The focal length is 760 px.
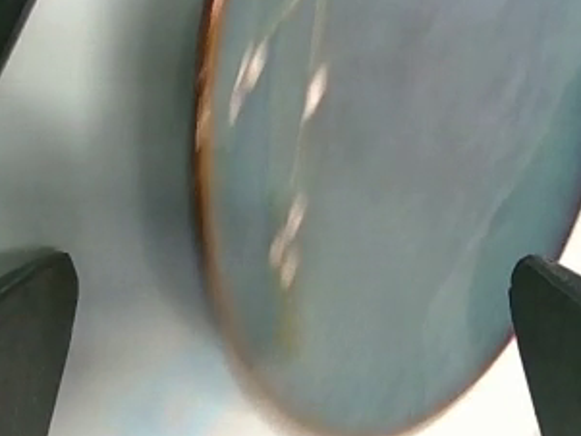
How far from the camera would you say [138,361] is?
176 millimetres

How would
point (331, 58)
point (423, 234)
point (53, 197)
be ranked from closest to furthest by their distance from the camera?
point (53, 197) → point (331, 58) → point (423, 234)

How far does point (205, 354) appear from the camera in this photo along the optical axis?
0.631ft

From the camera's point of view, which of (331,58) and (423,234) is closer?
(331,58)

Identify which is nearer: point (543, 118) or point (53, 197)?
point (53, 197)

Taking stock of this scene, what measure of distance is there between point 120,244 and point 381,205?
0.08 meters

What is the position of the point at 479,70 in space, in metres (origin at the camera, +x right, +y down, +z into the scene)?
(0.058, -0.046, 0.232)

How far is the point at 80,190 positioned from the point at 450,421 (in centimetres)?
21.9

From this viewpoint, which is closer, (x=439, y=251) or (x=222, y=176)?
(x=222, y=176)

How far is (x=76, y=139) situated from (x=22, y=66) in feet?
0.06

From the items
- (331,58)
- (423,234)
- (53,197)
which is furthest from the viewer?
(423,234)

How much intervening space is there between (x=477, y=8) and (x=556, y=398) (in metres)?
0.14

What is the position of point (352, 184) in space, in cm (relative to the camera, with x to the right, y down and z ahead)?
(1.6, -1.0, 20.0)

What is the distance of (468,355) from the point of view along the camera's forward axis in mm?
265

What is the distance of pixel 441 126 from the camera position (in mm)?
225

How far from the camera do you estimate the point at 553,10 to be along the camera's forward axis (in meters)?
0.25

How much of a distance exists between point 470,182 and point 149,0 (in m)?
0.14

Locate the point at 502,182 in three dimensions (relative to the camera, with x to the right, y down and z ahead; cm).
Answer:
(7.3, -1.3, 26.0)

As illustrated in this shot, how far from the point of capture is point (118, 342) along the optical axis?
17.0 cm

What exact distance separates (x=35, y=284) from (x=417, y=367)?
148 millimetres

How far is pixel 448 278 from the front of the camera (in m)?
0.25

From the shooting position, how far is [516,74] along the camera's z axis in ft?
0.81

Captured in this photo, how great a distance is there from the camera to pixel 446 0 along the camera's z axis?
20.9cm
